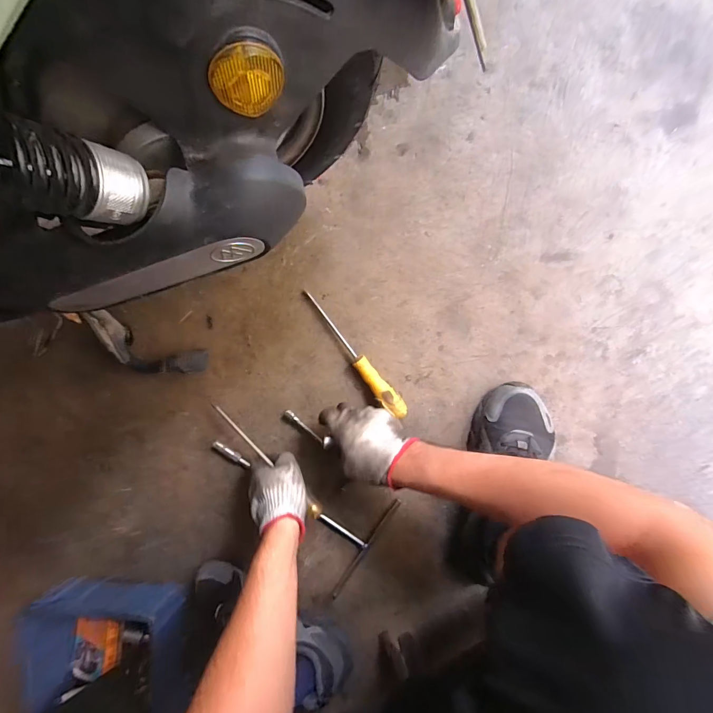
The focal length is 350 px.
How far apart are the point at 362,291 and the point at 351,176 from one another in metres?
0.18

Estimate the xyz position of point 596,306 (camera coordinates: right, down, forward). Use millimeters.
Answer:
(357, -74, 516)

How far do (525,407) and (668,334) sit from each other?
24.4 cm

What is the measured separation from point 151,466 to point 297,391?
0.963 feet

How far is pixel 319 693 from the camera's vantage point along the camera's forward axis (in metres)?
0.47

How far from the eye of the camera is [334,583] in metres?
0.57

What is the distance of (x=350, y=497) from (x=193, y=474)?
27.2cm

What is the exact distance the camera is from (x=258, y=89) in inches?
8.62

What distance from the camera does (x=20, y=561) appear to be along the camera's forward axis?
1.938 ft

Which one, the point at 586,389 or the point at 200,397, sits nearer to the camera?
the point at 586,389

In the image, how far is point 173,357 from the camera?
52.6cm

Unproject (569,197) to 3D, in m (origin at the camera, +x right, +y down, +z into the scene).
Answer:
(0.318, -0.237, 0.517)

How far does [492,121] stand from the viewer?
0.52m

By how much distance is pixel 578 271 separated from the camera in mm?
516

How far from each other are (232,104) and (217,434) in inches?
19.52

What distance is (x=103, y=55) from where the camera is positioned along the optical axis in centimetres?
19.9

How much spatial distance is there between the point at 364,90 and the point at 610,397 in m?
0.52

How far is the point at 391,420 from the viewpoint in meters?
0.47

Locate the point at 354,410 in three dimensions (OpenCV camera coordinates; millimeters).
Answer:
(-3, 74, 477)

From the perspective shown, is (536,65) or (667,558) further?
(536,65)
